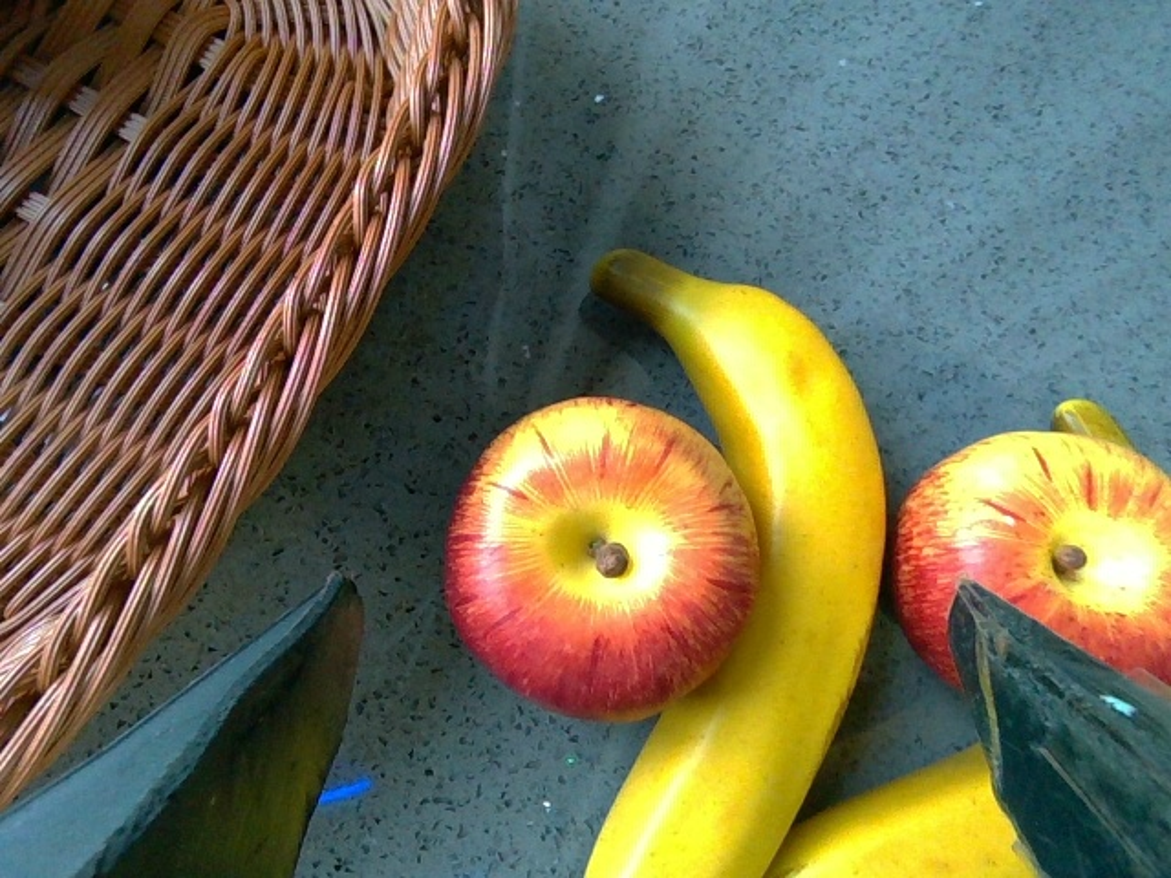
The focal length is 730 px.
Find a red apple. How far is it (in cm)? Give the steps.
Location: (604, 571)
Endpoints: (524, 695), (678, 421)
Apparent size = sqrt((678 - 524)**2 + (695 - 421)**2) = 314 px
Actual size ~ 6.7 cm
Depth = focal length * actual size / apparent size = 730 * 6.7 / 314 = 15.6 cm
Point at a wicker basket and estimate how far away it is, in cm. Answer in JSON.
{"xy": [225, 169], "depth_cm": 20.3}
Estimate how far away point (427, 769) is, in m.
0.196
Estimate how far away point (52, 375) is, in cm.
18.9
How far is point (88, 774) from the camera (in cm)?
6.3
